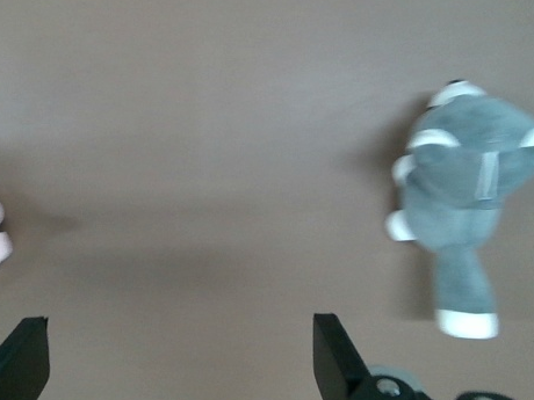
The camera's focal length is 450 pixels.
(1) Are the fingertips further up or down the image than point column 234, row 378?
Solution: up
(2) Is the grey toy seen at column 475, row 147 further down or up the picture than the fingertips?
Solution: up
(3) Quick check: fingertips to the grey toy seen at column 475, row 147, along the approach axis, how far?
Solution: 10.3 in
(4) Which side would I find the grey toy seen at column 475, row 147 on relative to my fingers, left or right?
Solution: right
